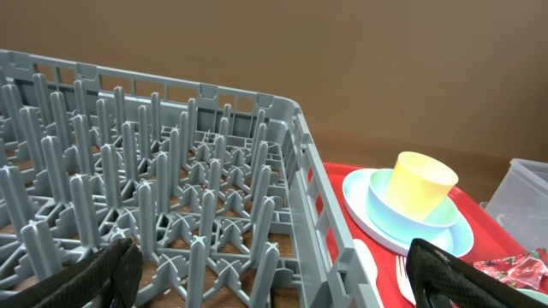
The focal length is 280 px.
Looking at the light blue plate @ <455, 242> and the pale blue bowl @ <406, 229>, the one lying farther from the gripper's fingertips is the light blue plate.
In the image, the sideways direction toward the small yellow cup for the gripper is right.
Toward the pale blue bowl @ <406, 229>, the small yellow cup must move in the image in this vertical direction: down.
